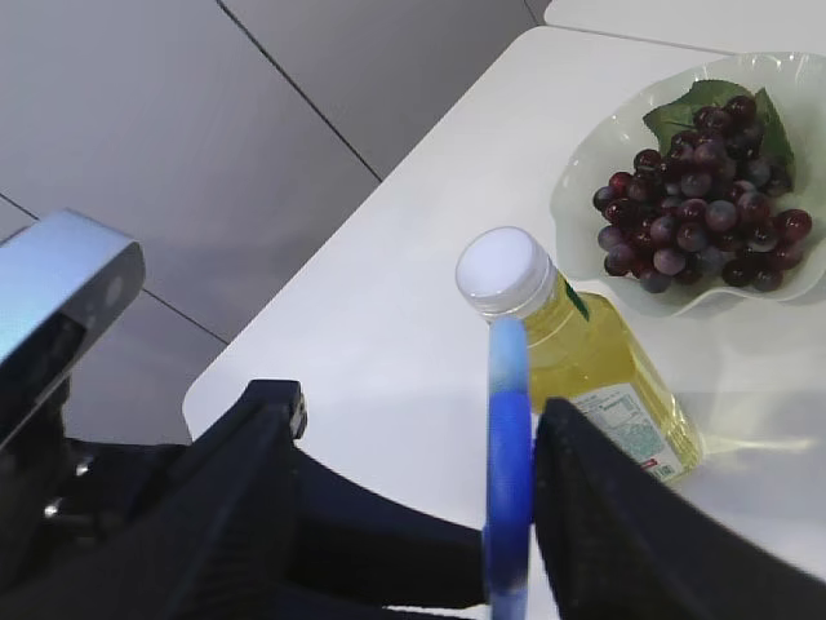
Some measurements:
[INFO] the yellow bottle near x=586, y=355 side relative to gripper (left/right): Right
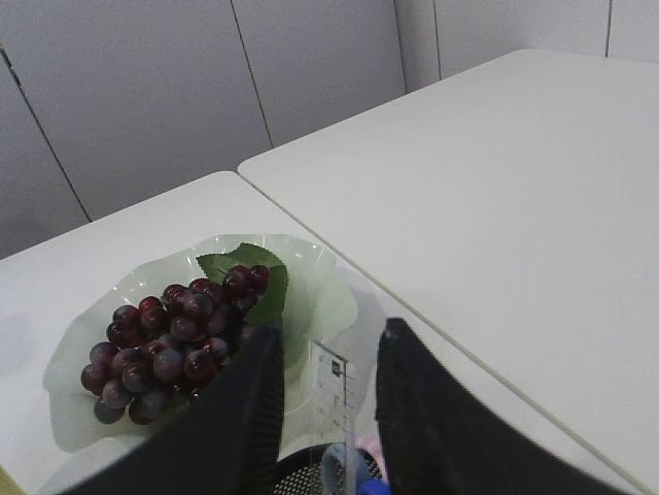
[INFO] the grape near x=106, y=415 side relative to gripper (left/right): Left
